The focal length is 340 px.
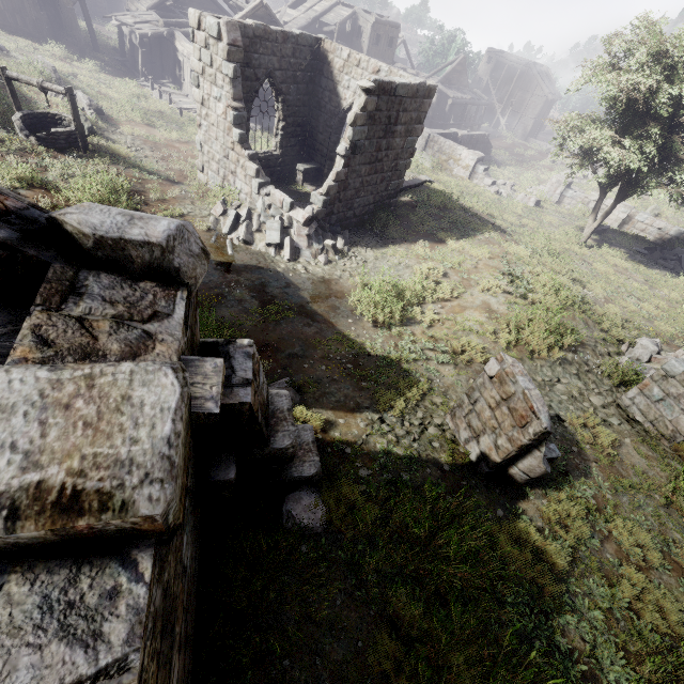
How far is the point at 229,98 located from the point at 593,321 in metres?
13.4

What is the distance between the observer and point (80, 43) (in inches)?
917

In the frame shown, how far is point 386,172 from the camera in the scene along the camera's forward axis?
13.5 m

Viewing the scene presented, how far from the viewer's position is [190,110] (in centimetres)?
2323

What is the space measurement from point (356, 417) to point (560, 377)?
17.7 feet

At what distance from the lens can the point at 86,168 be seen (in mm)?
11773

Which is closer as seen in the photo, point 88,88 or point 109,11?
point 88,88

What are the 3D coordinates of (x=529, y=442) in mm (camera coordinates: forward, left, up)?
(4988, -2736, -1473)

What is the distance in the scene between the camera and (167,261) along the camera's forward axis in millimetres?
2059

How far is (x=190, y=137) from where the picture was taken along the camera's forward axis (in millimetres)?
18500

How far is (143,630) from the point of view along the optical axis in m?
1.17

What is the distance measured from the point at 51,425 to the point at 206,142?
14693mm

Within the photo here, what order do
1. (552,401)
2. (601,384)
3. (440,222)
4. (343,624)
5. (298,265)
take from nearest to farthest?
(343,624), (552,401), (601,384), (298,265), (440,222)

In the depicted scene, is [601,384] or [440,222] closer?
[601,384]

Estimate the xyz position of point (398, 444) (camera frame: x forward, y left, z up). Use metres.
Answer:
(6.04, -0.99, -1.80)

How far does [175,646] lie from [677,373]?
9.33 metres

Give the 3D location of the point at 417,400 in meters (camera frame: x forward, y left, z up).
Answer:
(7.09, -1.56, -1.21)

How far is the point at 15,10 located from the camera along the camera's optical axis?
21.5 metres

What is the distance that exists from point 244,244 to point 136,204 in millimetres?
3862

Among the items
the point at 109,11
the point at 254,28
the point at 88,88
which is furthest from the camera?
the point at 109,11

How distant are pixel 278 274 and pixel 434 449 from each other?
6.59 metres

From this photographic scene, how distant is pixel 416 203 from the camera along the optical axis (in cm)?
1620

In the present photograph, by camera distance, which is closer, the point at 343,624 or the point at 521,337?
the point at 343,624
